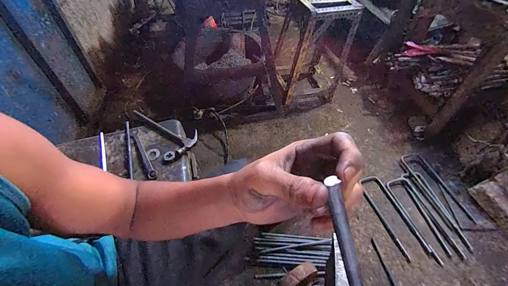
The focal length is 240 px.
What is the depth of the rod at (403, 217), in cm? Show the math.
Edge pixels: (371, 176), (435, 259)
Physical size ~ 44.2 cm
Size in pixels = sqrt((435 - 371)**2 + (259 - 176)**2) = 105 px
Depth = focal length * physical size / size in pixels = 240 * 44.2 / 105 = 101.0 cm
